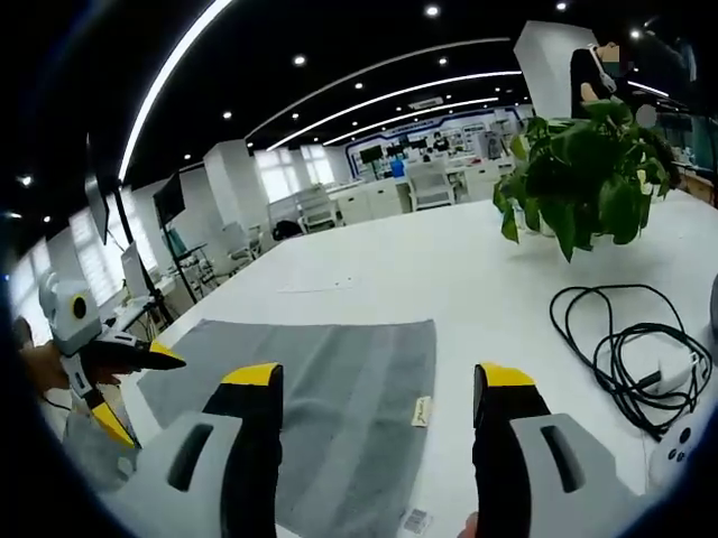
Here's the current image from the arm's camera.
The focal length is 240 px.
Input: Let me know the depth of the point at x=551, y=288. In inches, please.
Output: 12.5 in.
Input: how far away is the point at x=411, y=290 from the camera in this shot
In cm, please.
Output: 46.0 cm.
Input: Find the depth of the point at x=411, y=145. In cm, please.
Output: 541.6 cm.
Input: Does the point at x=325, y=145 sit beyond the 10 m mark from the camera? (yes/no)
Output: No.
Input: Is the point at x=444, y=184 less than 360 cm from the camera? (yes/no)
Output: Yes.
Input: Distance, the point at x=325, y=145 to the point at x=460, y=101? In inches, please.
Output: 154.3 in.
